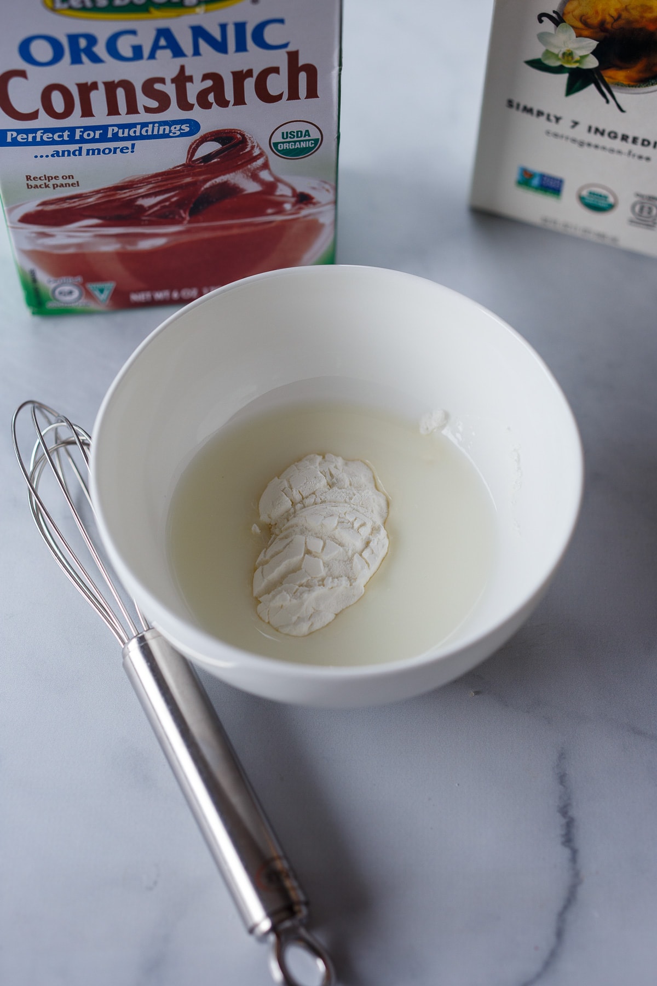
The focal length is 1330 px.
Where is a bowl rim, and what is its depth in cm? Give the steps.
Location: (294, 666)
Opposite edges: (113, 560), (582, 481)
Size in the image = sqrt((582 - 113)^2 + (560 - 481)^2) = 476 px
True size: about 10.8 cm
Distance = focal length * true size / size in the image = 1330 * 10.8 / 476 = 30.2 cm
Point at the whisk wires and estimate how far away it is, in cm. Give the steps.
Location: (69, 479)
Opposite edges: (29, 400), (122, 645)
Size in the image = sqrt((122 - 29)^2 + (645 - 400)^2) = 262 px
True size: about 7.4 cm
Distance = focal length * true size / size in the image = 1330 * 7.4 / 262 = 37.6 cm
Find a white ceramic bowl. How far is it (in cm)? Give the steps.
Location: (387, 361)
Opposite edges: (96, 432), (580, 463)
Size in the image = sqrt((580 - 96)^2 + (463 - 432)^2) = 485 px
True size: about 13.2 cm
Distance = focal length * true size / size in the image = 1330 * 13.2 / 485 = 36.2 cm
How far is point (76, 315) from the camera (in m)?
0.42
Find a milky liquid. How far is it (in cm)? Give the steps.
Location: (414, 527)
Opposite edges: (168, 519), (494, 548)
Size in the image = sqrt((494 - 168)^2 + (548 - 519)^2) = 327 px
True size: about 8.9 cm
Distance = focal length * true size / size in the image = 1330 * 8.9 / 327 = 36.2 cm
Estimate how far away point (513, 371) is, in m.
0.36
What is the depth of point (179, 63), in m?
0.36
